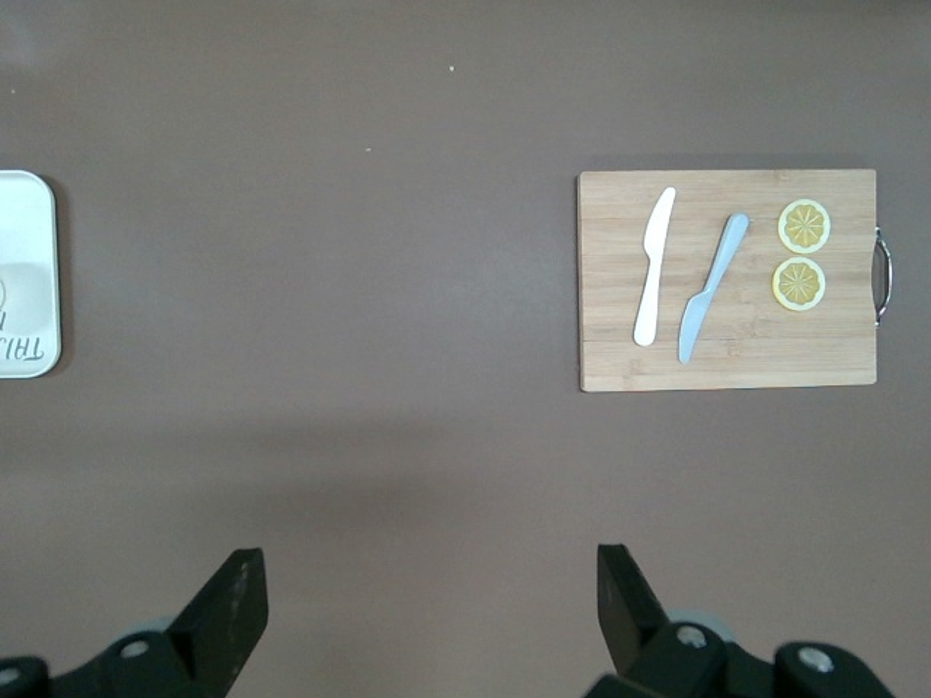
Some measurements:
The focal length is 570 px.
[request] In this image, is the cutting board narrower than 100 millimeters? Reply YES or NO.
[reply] NO
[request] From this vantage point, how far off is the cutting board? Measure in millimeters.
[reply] ~614 millimeters
